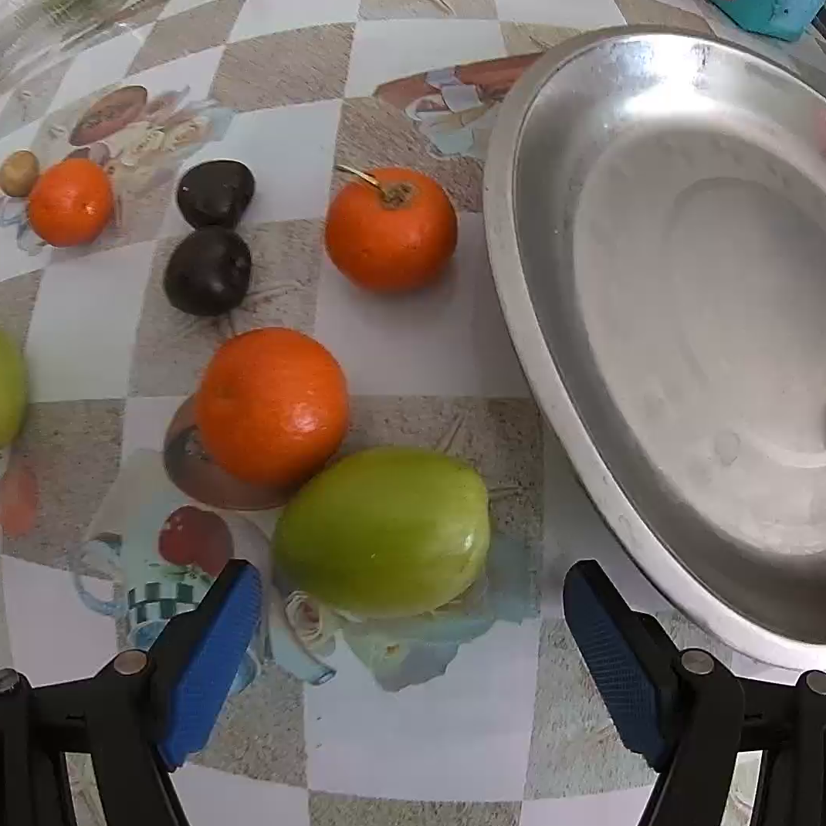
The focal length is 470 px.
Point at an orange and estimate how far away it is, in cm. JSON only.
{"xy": [272, 397], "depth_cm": 10.2}
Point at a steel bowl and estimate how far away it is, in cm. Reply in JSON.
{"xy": [709, 258], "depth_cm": 13.2}
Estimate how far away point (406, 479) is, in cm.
9.9
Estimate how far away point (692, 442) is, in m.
0.124
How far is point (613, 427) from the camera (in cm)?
12.0
